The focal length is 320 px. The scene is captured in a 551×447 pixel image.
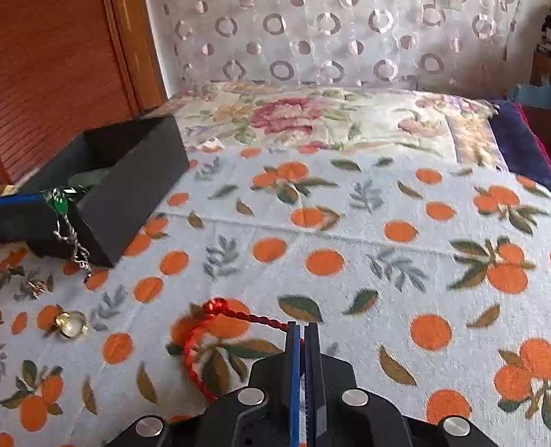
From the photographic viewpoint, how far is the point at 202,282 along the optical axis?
0.185 metres

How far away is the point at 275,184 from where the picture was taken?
249mm

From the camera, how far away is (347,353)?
137 mm

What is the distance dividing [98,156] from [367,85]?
74.80 inches

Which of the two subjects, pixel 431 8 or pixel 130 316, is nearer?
pixel 130 316

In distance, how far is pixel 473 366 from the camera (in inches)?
4.62

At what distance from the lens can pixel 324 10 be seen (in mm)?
1613

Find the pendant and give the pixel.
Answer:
[58,201]

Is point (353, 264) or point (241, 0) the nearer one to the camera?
point (353, 264)

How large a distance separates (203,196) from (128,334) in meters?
0.126

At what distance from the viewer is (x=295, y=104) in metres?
1.138

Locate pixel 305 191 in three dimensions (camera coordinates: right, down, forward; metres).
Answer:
(0.022, -0.024, 0.237)

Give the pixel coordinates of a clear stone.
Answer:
(69,322)

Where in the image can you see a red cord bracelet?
[218,324]

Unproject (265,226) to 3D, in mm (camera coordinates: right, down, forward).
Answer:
(-6, 2, 214)

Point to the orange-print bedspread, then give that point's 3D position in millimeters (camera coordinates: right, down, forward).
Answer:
[409,267], at (75, 24, 169)

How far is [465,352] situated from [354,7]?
198.9cm

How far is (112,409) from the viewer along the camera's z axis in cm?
12.8

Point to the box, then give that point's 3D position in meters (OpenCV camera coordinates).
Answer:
(130, 204), at (-0.106, -0.015, 0.219)

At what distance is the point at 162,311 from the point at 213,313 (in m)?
0.033

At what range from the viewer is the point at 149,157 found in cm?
23.4

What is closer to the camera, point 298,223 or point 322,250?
point 322,250
